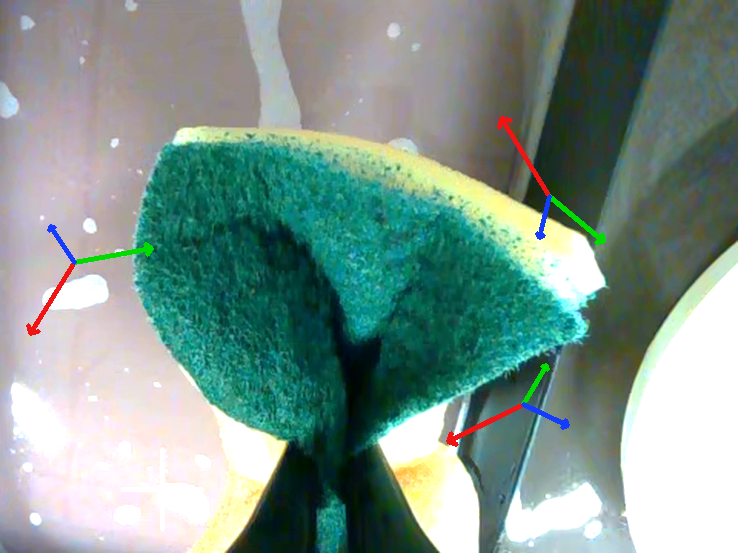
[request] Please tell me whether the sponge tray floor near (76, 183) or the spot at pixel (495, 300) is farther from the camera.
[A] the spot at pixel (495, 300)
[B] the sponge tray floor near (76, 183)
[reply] [B] the sponge tray floor near (76, 183)
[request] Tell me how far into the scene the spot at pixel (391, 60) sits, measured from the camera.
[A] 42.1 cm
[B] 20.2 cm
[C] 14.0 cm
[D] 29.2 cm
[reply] [C] 14.0 cm
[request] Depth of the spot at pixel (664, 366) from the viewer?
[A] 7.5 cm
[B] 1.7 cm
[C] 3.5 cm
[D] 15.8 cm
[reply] [D] 15.8 cm
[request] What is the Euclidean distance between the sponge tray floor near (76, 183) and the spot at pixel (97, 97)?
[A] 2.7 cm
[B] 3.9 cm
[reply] [A] 2.7 cm
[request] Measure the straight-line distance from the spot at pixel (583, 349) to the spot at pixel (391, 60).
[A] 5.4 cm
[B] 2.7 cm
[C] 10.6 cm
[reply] [C] 10.6 cm
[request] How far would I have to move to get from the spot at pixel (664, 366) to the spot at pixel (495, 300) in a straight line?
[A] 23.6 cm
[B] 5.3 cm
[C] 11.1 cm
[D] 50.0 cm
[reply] [C] 11.1 cm
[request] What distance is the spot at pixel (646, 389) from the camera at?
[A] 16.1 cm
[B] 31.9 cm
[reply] [A] 16.1 cm
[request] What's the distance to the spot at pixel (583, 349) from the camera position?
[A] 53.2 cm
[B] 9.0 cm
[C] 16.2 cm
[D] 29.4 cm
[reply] [C] 16.2 cm
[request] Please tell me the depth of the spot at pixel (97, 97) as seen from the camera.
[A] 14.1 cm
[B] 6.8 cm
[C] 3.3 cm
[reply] [A] 14.1 cm
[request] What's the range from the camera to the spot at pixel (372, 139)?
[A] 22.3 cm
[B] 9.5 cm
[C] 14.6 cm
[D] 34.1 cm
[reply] [C] 14.6 cm
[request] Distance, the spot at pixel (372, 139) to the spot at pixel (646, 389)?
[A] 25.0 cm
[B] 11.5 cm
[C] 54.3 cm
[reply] [B] 11.5 cm
